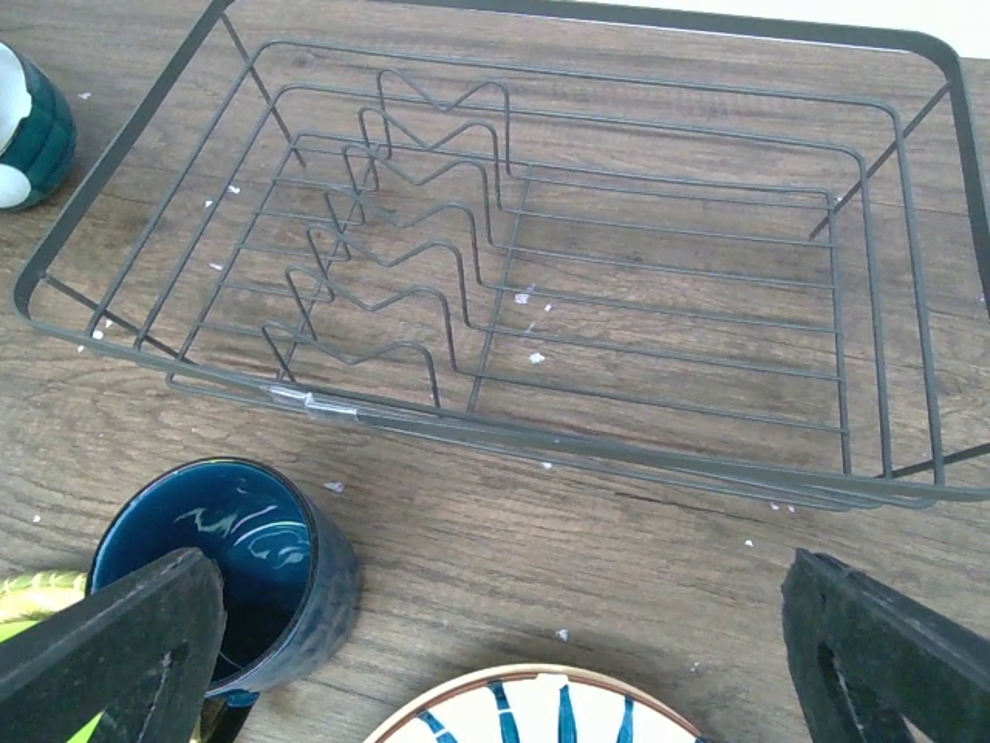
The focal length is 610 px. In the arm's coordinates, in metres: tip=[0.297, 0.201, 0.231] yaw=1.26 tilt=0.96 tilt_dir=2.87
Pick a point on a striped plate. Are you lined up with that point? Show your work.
Striped plate: at (534, 703)
Where the gripper would land if lowered vertically: (524, 669)
Gap right in the picture ≈ 0.003 m
Gap up in the picture ≈ -0.013 m
Picture right, in the arm's axes = (cos(yaw), sin(yaw)) = (cos(1.26), sin(1.26)) = (0.306, 0.952)
Picture up, in the arm's axes = (-sin(yaw), cos(yaw)) = (-0.952, 0.306)
Move = gap right * picture right + gap up * picture up = 0.003 * (0.306, 0.952) + (-0.013) * (-0.952, 0.306) = (0.013, -0.001) m
Target = tip + move = (0.297, 0.201) + (0.013, -0.001) = (0.310, 0.200) m
Length of the move = sqrt(0.013^2 + (-0.001)^2) = 0.013 m
Lined up (within 0.02 m)? 0.013 < 0.02, so yes
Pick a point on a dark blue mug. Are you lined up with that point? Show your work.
Dark blue mug: at (286, 564)
Where the gripper would land if lowered vertically: (524, 669)
Gap right in the picture ≈ -0.121 m
Gap up in the picture ≈ 0.048 m
Picture right, in the arm's axes = (cos(yaw), sin(yaw)) = (cos(1.26), sin(1.26)) = (0.306, 0.952)
Picture up, in the arm's axes = (-sin(yaw), cos(yaw)) = (-0.952, 0.306)
Move = gap right * picture right + gap up * picture up = -0.121 * (0.306, 0.952) + 0.048 * (-0.952, 0.306) = (-0.083, -0.101) m
Target = tip + move = (0.297, 0.201) + (-0.083, -0.101) = (0.214, 0.100) m
Length of the move = sqrt((-0.083)^2 + (-0.101)^2) = 0.131 m
Lined up (within 0.02 m)? 0.131 >= 0.02, so no
